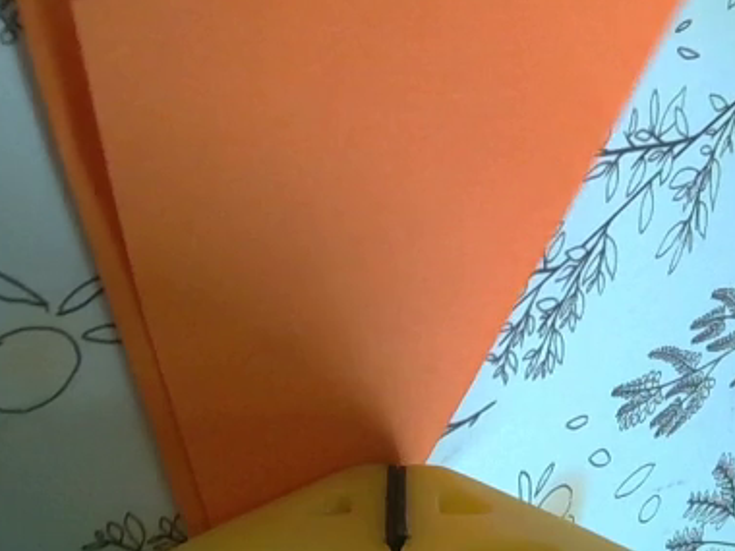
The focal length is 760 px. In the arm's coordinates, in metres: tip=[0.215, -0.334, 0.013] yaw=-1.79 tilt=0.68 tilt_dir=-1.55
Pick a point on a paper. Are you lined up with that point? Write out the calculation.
Paper: at (335, 130)
Where the gripper would land, going straight down: (384, 495)
Gap right in the image ≈ -0.007 m
Gap up in the image ≈ 0.048 m
Image right, in the arm's axes = (cos(yaw), sin(yaw)) = (cos(-1.79), sin(-1.79)) = (-0.217, -0.976)
Image up, in the arm's axes = (-sin(yaw), cos(yaw)) = (0.976, -0.217)
Move = gap right × image right + gap up × image up = -0.007 × (-0.217, -0.976) + 0.048 × (0.976, -0.217) = (0.048, -0.004) m
New position = tip + move = (0.215, -0.334) + (0.048, -0.004) = (0.263, -0.338) m
Distance to move = √(0.048² + (-0.004)²) = 0.048 m
Lined up (within 0.02 m)? 0.048 ≥ 0.02, so no
